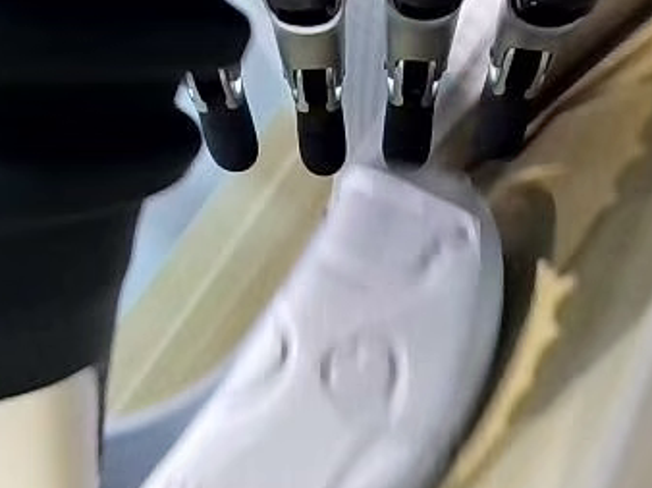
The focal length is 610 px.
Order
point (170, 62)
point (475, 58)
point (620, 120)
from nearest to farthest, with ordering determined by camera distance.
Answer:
point (170, 62) → point (620, 120) → point (475, 58)

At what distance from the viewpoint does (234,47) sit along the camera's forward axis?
0.200 ft

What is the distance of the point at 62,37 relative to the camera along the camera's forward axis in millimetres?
49

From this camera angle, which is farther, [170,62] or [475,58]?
[475,58]

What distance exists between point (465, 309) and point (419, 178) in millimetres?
32

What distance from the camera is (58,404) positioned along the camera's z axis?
6.7cm

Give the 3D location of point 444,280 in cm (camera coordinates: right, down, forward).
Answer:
(2.3, 0.7, 11.8)

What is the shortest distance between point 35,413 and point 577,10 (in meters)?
0.11

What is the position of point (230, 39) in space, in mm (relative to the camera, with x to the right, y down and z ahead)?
(-9, -20, 60)

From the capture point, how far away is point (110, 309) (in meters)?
0.07

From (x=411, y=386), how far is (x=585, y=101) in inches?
2.83

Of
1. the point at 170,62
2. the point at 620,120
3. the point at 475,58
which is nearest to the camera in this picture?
the point at 170,62

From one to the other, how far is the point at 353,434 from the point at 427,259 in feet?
0.12

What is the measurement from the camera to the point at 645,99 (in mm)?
104

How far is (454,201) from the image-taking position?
12.6cm

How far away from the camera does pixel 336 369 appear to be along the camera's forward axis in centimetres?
11.7

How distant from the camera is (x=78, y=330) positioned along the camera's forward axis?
0.06 m

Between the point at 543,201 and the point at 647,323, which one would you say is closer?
the point at 647,323

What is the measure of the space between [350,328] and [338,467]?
0.084 feet

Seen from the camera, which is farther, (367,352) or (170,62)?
(367,352)

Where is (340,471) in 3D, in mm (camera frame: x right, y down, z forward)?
(3, 42, 111)

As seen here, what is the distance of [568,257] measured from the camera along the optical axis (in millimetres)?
101

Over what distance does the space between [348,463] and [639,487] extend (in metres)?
0.06
